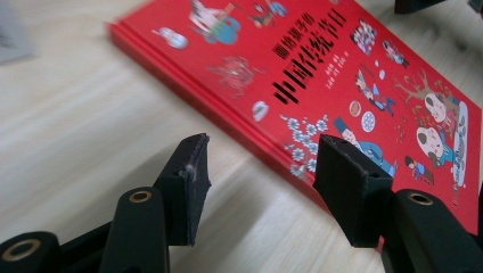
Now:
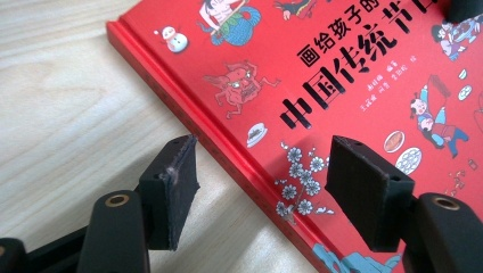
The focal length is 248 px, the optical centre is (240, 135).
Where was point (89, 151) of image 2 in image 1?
[125, 85]
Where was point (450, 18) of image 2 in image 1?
moved
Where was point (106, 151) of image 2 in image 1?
[138, 86]
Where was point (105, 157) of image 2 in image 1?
[138, 90]
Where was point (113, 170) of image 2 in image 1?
[144, 100]
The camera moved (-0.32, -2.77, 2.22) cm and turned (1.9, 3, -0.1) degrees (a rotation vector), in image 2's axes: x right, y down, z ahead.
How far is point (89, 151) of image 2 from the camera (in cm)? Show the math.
Match in image 1: (125, 85)
Lens distortion: small
With the camera's turn undone = (125, 85) rotated by (-1.9, -3, 0.1) degrees = (110, 92)
Parallax in y = 92 - 151 = -59 px
Pixels from centre = 92 - 135 = -43 px
Depth = (focal length * move down - pixels from centre * move ahead) / parallax = (248 * (-2.77) - (-43) * 2.22) / (-59) = (-686.96 - (-95.46)) / (-59) = -591.5 / (-59) = 10.0 cm
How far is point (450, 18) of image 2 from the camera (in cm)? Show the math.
Match in image 1: it moved, so can't triangulate
Depth ~ 13.0 cm
